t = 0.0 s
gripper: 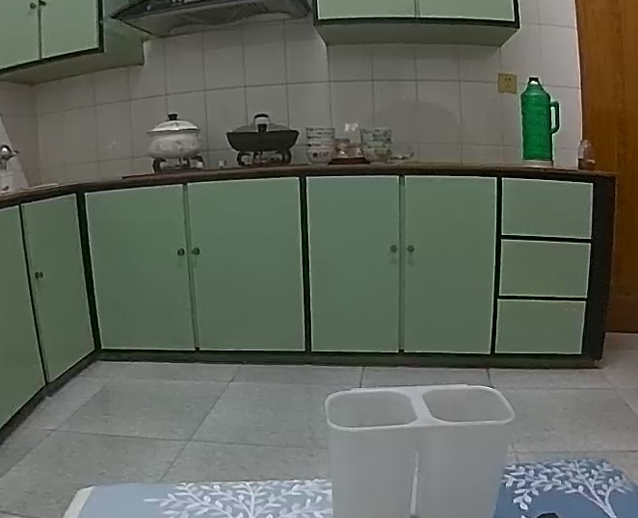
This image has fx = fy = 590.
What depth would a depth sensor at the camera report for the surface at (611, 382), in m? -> ~2.06 m
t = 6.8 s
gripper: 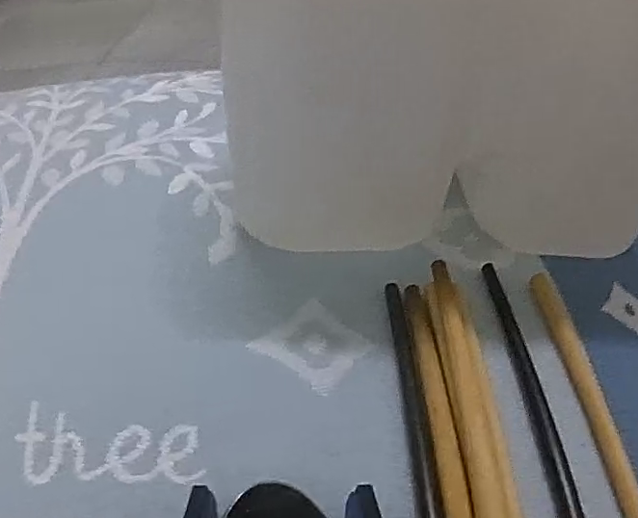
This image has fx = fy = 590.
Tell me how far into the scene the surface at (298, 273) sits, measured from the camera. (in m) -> ~0.17 m
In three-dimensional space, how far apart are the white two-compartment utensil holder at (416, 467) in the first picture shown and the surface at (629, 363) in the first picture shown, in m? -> ~2.19 m
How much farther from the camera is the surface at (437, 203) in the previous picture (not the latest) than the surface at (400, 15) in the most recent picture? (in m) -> 2.04 m
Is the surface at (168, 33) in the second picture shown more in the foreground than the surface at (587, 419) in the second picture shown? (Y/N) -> N
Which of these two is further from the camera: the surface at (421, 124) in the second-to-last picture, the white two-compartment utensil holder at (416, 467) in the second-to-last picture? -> The surface at (421, 124) in the second-to-last picture
